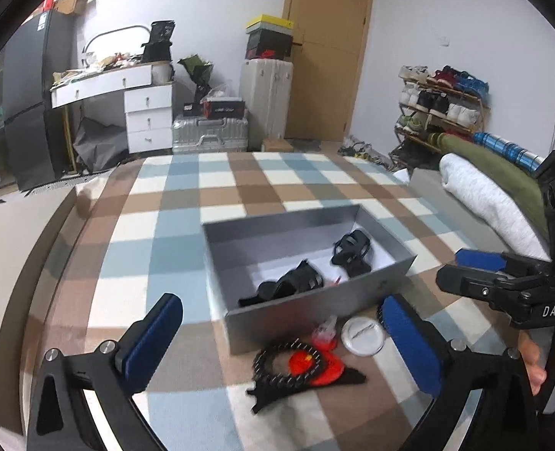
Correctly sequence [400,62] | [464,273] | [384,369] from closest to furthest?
[464,273] < [384,369] < [400,62]

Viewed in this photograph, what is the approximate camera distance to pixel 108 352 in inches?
2.17

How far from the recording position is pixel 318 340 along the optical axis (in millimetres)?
182

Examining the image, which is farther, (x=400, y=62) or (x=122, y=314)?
(x=400, y=62)

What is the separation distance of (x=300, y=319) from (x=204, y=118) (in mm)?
1403

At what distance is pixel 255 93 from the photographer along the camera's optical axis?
1.43 m

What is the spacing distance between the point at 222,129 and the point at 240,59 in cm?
85.0

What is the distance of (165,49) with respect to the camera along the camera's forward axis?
1.13m

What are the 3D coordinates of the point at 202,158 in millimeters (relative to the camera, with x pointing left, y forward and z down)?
(169, 497, -151)

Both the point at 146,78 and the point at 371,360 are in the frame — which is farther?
the point at 146,78

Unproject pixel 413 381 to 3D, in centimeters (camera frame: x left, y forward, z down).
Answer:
(-12.3, 15.2, 14.0)

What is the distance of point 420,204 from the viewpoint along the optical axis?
453mm

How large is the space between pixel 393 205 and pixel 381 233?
22.5 centimetres

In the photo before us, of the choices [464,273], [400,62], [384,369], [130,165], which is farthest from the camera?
[400,62]

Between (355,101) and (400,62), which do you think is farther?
(355,101)

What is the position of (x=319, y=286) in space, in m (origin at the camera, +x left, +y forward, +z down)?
(-0.033, 0.179, 0.048)

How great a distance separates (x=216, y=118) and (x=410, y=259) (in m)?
1.39

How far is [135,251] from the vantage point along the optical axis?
0.25 meters

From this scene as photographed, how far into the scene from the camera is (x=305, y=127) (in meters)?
2.22

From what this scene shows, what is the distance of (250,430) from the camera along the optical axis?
0.388 feet

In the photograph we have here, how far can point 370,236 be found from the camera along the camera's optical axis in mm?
259

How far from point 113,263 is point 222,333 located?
0.16 metres

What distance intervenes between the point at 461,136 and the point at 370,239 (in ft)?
4.64
